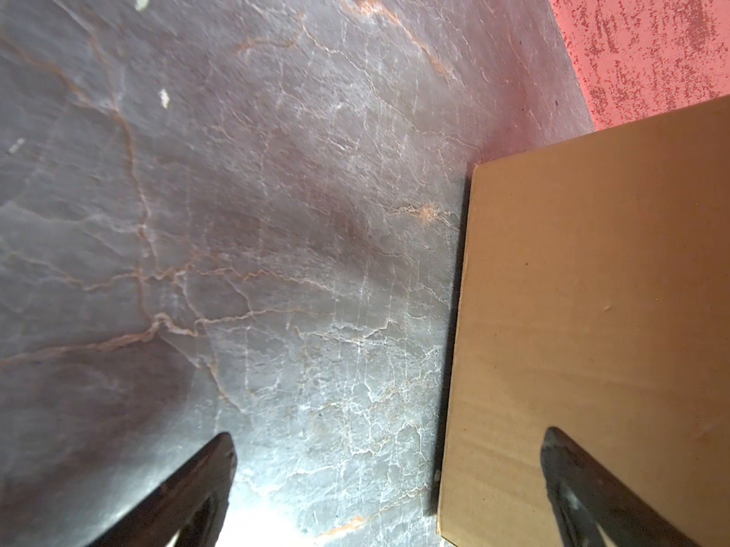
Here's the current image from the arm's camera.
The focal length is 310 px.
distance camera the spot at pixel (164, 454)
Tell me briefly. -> Close to 11.0 centimetres.
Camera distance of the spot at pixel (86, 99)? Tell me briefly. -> The depth is 10.0 centimetres.
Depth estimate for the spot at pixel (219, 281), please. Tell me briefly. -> Approximately 12.2 centimetres.
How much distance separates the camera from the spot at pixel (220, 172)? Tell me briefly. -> 12.3 centimetres.
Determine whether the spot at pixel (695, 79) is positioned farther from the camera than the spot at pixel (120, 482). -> Yes
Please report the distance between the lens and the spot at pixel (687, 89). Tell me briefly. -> The depth is 40.1 centimetres.
